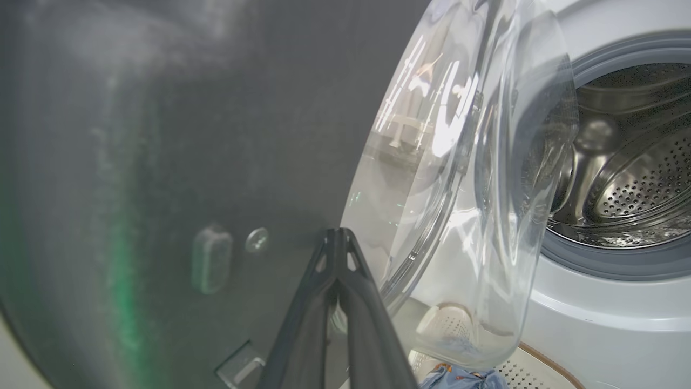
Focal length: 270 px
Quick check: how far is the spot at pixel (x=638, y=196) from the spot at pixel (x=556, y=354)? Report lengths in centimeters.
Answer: 37.5 cm
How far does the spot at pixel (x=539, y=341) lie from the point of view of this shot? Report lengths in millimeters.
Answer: 450 mm
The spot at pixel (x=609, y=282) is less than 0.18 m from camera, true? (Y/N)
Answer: N
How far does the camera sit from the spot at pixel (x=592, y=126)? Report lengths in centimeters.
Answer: 51.9 cm
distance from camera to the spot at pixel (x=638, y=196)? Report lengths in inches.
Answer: 20.5 in
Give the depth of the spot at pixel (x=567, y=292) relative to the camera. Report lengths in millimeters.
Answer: 412 mm
